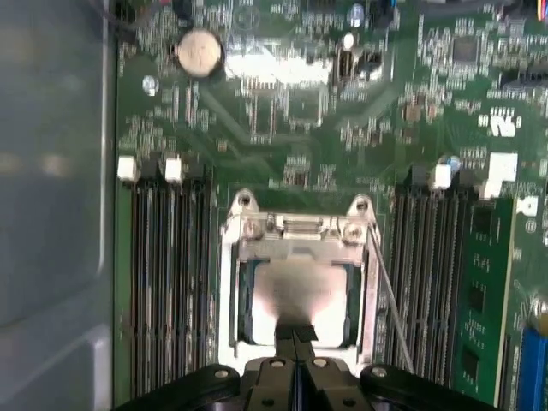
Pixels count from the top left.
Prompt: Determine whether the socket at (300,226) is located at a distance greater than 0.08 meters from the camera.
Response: yes

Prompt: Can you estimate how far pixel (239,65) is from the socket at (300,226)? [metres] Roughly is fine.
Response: 0.08 meters

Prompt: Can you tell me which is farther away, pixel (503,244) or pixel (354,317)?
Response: pixel (354,317)

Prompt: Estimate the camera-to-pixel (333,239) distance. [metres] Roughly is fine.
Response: 0.16 meters

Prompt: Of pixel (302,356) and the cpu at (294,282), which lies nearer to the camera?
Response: pixel (302,356)

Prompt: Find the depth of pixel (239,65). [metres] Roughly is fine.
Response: 0.16 meters

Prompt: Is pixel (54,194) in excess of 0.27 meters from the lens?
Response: no

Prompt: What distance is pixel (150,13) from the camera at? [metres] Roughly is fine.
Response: 0.16 meters

